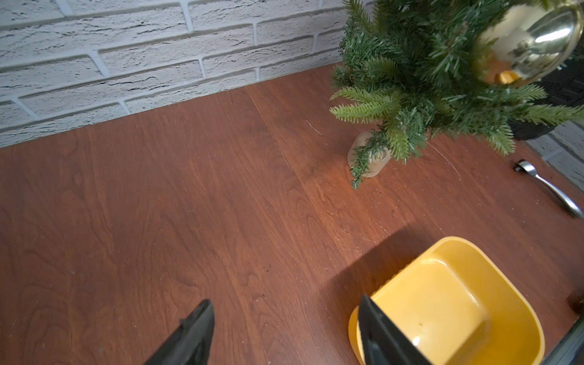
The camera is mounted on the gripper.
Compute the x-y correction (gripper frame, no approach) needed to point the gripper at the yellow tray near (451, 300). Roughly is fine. It's 0.27 m right and 0.22 m down in the gripper's frame.
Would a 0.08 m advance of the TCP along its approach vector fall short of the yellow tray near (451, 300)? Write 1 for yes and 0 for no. 1
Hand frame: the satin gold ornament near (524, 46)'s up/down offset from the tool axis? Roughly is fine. 0.11 m up in the tool frame.
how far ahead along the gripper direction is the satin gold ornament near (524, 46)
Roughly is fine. I'd say 0.11 m.
